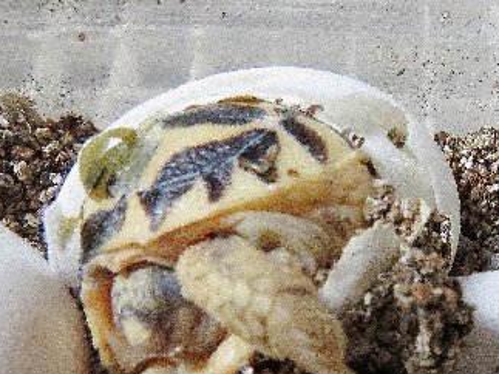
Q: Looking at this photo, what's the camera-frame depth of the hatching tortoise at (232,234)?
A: 13.2 centimeters, roughly.
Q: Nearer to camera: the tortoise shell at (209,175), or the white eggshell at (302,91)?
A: The closer one is the tortoise shell.
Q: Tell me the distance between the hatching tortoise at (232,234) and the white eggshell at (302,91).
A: They're about 2.8 centimeters apart.
